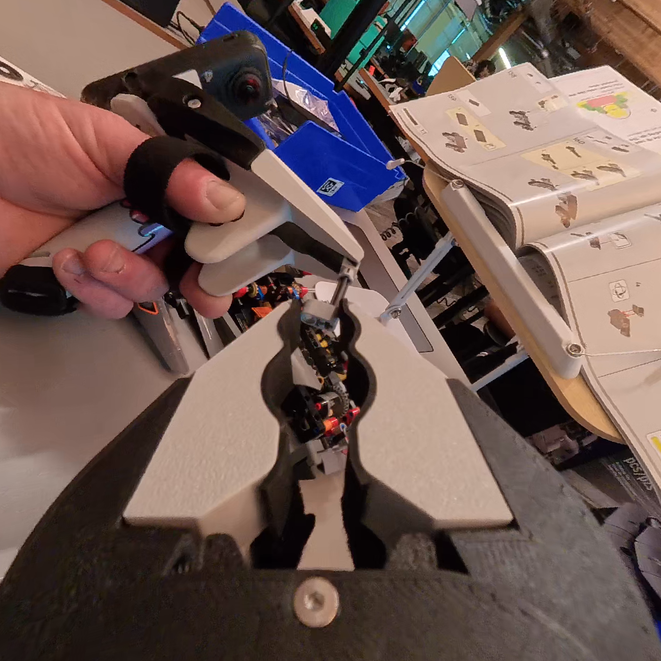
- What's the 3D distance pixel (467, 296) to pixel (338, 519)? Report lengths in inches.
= 74.8
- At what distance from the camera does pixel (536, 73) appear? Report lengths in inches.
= 18.9
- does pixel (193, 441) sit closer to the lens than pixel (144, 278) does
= Yes
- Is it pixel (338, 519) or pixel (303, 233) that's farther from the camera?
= pixel (338, 519)
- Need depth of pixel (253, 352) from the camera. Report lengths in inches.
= 4.0
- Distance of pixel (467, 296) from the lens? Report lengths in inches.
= 79.2
